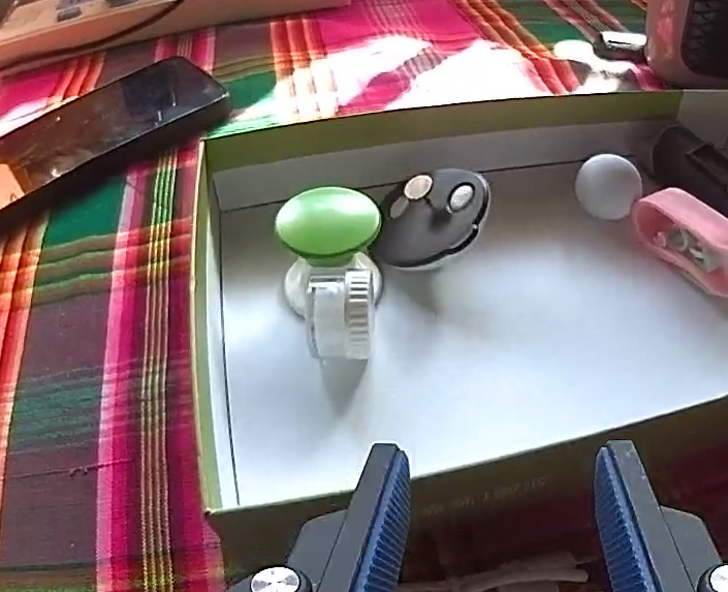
camera to the point at [516, 582] longer than camera to the point at [247, 323]? Write 1 for yes and 0 for no.

0

between the point at [386, 528] and the point at [32, 92] which is further from camera

The point at [32, 92]

Need depth of the point at [500, 309] from the camera. No need to be exact.

Roughly 21cm

Looking at this photo, what's the depth of the point at [455, 125]? No need to be exact.

Roughly 24cm

